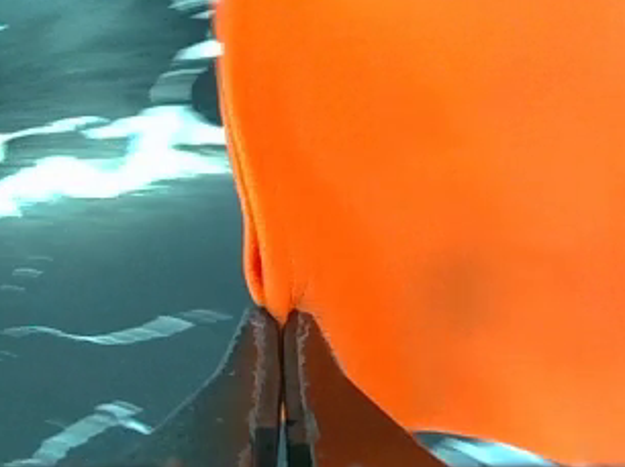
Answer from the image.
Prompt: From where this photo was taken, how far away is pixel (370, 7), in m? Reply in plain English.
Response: The range from the camera to pixel (370, 7) is 0.159 m.

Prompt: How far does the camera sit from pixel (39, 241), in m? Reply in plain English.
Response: Measured from the camera, pixel (39, 241) is 0.186 m away.

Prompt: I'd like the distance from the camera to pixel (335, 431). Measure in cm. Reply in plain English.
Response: In this image, the depth of pixel (335, 431) is roughly 8.9 cm.

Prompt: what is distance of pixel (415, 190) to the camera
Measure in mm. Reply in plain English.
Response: Along the camera's viewing axis, pixel (415, 190) is 178 mm out.

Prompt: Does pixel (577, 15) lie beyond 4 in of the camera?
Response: Yes.

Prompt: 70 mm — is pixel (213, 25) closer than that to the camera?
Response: No.

